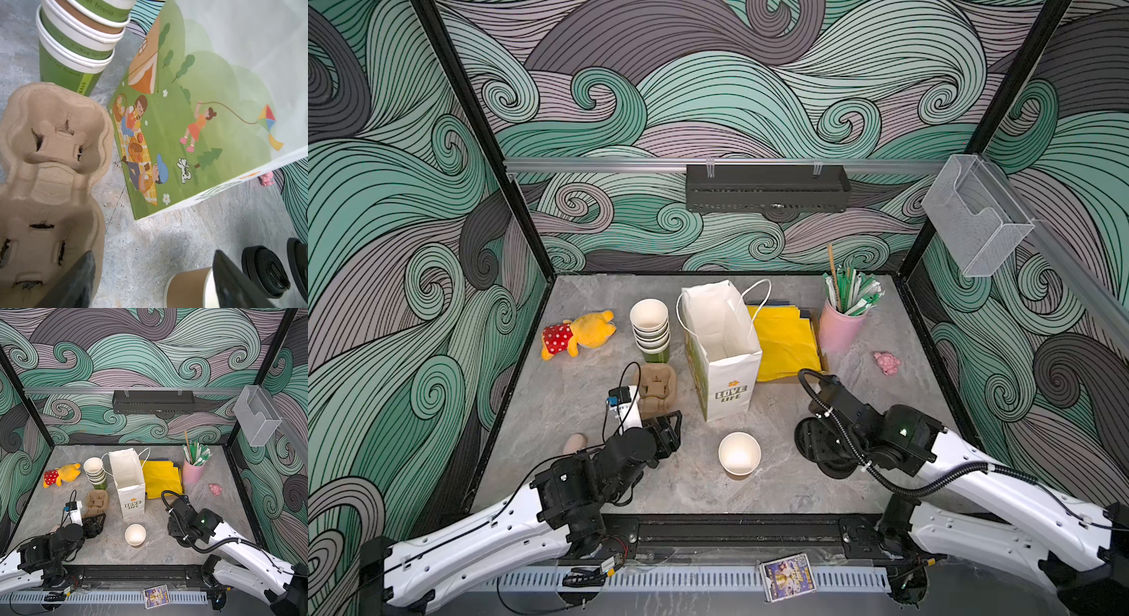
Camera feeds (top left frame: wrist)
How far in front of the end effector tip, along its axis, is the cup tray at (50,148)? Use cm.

13.0 centimetres

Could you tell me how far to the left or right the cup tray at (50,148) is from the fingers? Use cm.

12.2 centimetres left

